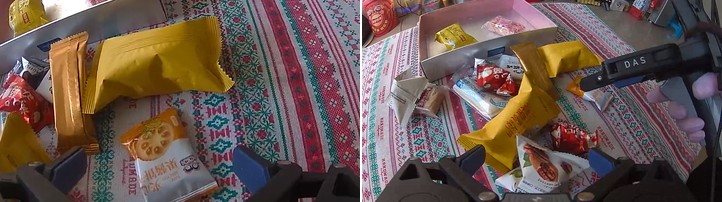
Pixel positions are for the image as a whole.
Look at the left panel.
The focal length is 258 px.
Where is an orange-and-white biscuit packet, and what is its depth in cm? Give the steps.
Position in the image: (167, 159)
Edge pixels: (137, 174), (193, 149)
Size in pixels = sqrt((193 - 137)**2 + (174 - 149)**2) = 61 px
True size ~ 4.3 cm
Depth = focal length * true size / size in pixels = 258 * 4.3 / 61 = 18.2 cm
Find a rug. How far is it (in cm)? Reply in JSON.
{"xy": [299, 28], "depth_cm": 20.2}
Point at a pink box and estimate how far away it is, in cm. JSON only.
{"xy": [78, 28], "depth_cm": 23.9}
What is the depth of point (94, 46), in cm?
25.8
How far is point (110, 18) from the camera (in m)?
0.233
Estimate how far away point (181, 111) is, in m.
0.199
